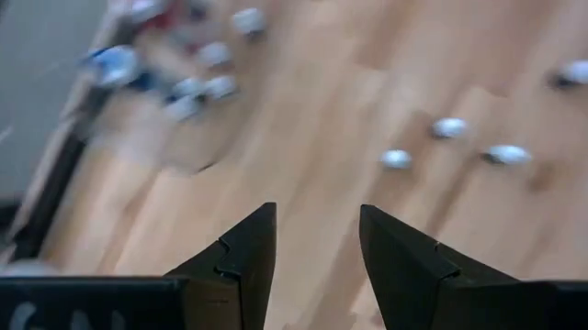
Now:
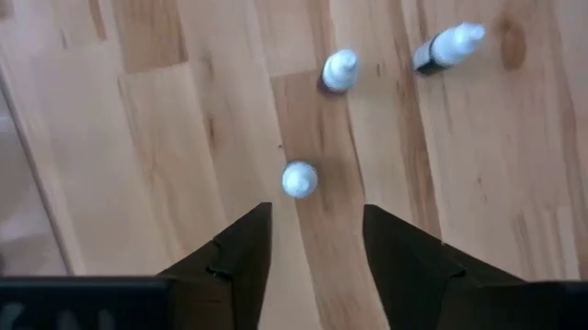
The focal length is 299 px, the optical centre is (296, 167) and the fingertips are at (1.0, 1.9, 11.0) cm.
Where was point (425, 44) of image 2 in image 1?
[494, 146]
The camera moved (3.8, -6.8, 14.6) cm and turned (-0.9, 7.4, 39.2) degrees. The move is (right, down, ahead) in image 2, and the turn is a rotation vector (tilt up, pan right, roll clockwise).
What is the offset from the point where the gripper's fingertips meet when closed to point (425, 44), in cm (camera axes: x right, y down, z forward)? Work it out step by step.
Same point in image 1: (494, 146)
Lens distortion: too large to triangulate
Estimated depth ≈ 16.8 cm
Right of the camera ≈ 7.4 cm
Down from the camera ≈ -7.0 cm
Offset = (right, down, depth) - fingertips = (7.4, -7.0, 16.8) - (1.0, 1.9, 11.0) = (6.4, -8.9, 5.8) cm
Between the fingers? no
